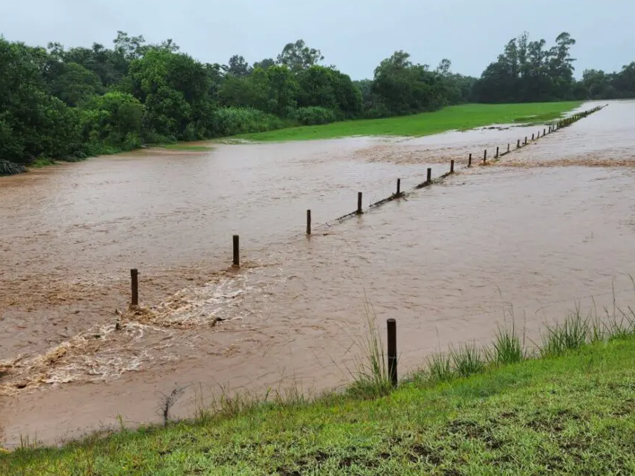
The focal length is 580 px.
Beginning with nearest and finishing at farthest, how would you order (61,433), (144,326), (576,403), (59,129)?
1. (576,403)
2. (61,433)
3. (144,326)
4. (59,129)

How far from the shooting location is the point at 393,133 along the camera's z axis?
63.4 metres

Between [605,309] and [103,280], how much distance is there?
10.2 meters

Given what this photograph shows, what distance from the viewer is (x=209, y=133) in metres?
62.3

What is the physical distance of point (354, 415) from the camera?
5.34m

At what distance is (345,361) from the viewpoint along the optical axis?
8584 millimetres

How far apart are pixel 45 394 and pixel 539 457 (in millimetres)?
6361

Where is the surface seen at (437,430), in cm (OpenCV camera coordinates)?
(93, 150, 458)

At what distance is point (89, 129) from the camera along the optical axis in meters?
50.0

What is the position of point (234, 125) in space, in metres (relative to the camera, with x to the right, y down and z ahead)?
(-9.59, -12.98, 66.16)

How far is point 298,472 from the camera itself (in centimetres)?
408

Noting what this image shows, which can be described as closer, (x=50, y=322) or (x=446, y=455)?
(x=446, y=455)

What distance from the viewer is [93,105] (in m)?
52.9

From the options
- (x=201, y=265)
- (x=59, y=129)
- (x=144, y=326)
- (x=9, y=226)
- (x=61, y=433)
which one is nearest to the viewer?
(x=61, y=433)

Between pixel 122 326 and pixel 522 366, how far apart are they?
6.68 metres

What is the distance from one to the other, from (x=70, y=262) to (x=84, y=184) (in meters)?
16.7

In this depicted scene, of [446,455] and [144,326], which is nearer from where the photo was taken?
[446,455]

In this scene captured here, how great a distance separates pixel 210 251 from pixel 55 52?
6675 centimetres

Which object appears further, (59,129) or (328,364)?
(59,129)

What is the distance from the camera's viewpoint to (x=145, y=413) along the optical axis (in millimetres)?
7039

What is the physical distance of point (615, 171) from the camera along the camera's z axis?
99.4 ft

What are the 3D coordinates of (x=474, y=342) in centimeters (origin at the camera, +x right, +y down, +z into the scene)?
(238, 160, 900)

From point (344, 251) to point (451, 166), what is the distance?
18.3 m
